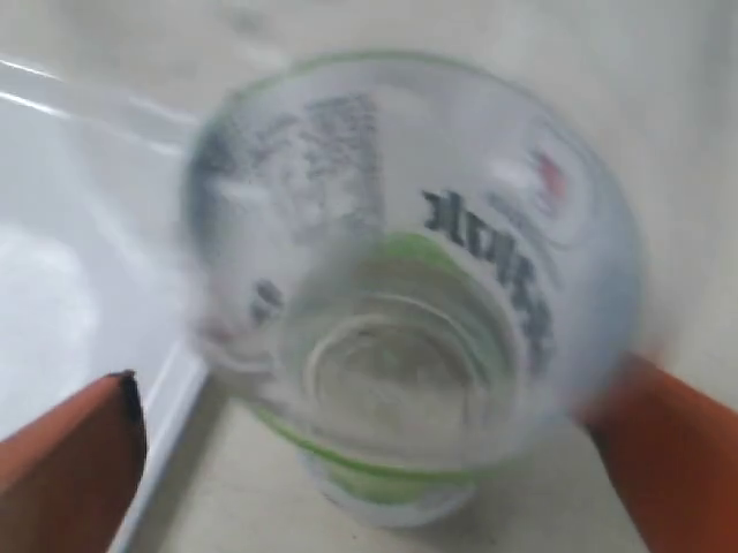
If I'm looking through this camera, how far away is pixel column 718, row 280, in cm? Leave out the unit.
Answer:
22.7
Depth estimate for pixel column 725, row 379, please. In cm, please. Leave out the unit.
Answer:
21.0
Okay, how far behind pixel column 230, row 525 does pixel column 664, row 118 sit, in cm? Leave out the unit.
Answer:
7.2
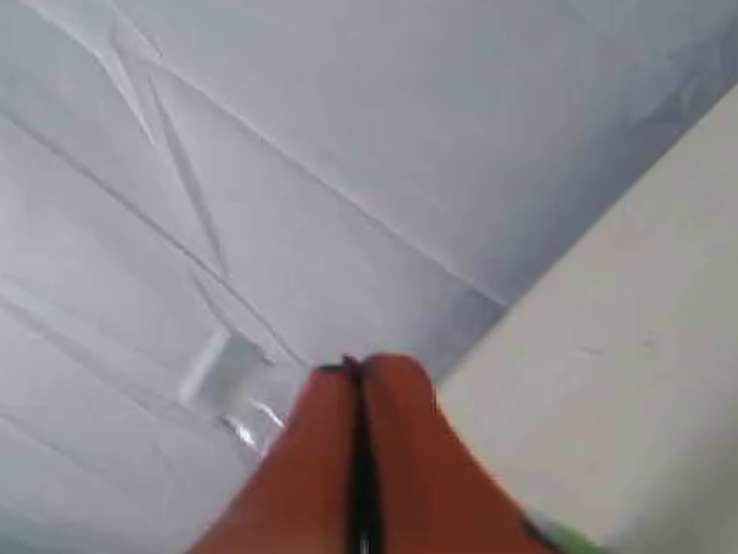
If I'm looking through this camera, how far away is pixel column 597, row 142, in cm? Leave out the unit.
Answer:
73.0
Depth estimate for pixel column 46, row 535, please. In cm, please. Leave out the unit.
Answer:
101.7
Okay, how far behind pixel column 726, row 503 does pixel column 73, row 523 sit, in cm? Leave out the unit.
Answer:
59.3
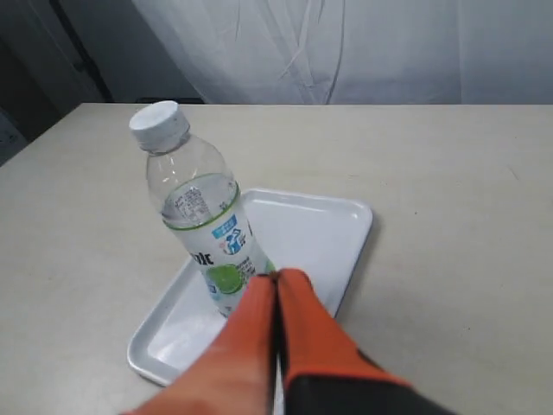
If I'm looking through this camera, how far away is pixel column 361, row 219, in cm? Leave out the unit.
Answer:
49.9
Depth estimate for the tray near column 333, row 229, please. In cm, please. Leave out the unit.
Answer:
50.1
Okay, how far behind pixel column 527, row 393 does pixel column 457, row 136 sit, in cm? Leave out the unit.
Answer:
24.5
